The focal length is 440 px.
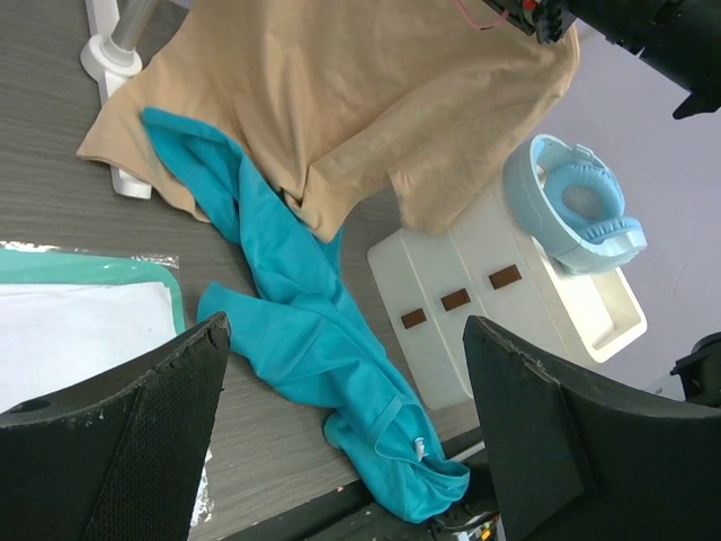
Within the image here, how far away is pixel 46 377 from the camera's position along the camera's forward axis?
352 mm

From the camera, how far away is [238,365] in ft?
1.564

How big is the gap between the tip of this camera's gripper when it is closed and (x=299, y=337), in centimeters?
33.9

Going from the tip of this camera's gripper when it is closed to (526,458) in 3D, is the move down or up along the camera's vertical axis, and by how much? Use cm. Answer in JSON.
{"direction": "down", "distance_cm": 2.4}

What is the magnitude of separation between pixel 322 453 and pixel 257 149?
387 millimetres

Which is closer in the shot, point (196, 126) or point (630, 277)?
point (196, 126)

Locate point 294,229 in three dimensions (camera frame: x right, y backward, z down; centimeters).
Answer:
(-8.4, -55.4, -5.4)

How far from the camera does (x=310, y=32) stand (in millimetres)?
534

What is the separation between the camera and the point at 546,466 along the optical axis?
90 millimetres

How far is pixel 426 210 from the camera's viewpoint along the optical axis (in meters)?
0.588

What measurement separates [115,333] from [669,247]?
32.03 inches

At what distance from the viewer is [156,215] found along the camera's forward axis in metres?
0.482

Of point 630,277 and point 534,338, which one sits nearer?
point 534,338

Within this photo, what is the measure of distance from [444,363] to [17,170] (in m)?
0.538

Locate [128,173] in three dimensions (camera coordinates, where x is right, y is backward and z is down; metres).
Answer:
(-0.242, -0.456, -0.104)

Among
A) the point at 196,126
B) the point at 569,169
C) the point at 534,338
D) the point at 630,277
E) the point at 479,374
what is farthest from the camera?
the point at 630,277

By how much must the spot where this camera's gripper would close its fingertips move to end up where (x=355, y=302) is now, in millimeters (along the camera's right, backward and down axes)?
(-5, -496, 25)

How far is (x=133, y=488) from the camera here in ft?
0.277

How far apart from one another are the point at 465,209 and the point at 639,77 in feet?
1.539

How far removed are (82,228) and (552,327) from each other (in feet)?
1.704

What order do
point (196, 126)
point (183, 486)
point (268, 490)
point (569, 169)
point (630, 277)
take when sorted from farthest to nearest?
point (630, 277) → point (569, 169) → point (196, 126) → point (268, 490) → point (183, 486)

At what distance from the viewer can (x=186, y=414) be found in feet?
0.366

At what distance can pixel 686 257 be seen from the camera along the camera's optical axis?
71.2cm

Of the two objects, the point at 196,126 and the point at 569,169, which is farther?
the point at 569,169

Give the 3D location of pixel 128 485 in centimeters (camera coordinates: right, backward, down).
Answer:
(-4.4, -8.3, 4.0)

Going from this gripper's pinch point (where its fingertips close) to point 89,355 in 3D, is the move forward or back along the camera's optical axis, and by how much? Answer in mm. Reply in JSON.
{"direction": "forward", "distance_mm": 230}
